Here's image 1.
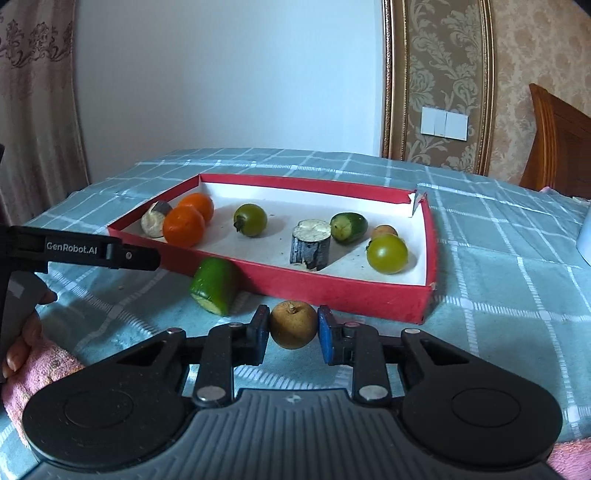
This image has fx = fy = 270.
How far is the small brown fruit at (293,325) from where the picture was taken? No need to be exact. About 5 in.
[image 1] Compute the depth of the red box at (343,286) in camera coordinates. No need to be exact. About 7 in.
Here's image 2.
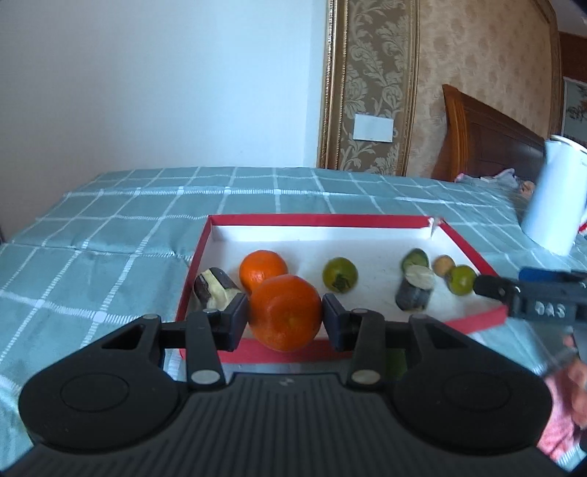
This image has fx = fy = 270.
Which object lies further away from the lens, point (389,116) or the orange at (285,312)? Point (389,116).
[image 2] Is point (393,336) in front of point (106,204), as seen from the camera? Yep.
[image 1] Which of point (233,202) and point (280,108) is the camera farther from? Point (280,108).
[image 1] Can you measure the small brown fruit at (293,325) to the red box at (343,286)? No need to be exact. About 3 in.
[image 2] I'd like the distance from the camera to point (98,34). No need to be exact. About 20 in.
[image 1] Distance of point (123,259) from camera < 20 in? Yep.
